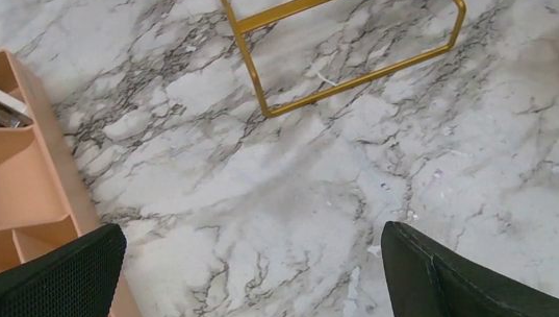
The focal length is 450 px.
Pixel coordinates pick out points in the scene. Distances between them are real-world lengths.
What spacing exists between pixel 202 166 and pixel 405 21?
0.647 ft

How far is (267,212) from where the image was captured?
317 mm

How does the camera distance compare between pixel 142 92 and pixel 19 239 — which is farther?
pixel 142 92

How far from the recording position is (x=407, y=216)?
11.92 inches

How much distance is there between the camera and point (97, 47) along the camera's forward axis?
0.398 metres

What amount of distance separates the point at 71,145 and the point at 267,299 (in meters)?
0.203

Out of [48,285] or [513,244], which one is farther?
[513,244]

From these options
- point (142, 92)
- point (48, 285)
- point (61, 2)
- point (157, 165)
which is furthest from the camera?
point (61, 2)

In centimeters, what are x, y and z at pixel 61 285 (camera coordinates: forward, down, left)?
(10.2, 2.9, 5.1)

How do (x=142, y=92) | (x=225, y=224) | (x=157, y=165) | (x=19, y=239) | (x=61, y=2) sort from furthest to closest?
(x=61, y=2) > (x=142, y=92) > (x=157, y=165) > (x=225, y=224) > (x=19, y=239)

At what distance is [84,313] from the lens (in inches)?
4.54

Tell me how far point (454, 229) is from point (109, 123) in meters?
0.273

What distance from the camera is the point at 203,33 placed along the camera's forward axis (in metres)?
0.387

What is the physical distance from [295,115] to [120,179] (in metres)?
0.143

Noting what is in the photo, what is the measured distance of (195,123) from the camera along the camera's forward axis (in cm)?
35.4

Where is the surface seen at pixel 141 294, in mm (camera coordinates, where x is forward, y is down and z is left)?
(306, 94, 96)

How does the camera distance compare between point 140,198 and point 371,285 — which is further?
point 140,198

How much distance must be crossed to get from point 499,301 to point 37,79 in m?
0.403

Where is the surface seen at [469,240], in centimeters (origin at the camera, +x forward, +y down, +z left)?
(29.1, 5.3, -12.3)

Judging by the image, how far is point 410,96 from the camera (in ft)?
1.107

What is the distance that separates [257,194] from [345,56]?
5.12 inches

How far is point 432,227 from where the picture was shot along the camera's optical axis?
0.976 feet

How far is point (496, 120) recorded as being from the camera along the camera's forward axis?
0.321m
